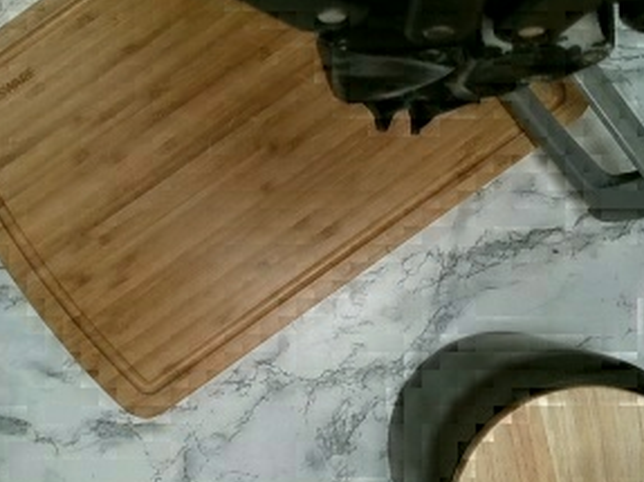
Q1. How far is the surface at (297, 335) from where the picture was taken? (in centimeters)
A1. 50.2 cm

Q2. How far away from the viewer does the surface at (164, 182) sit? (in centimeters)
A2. 49.0 cm

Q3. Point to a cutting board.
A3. (187, 178)

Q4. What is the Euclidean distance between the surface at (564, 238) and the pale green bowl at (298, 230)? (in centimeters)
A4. No pale green bowl in view, so I can't say.

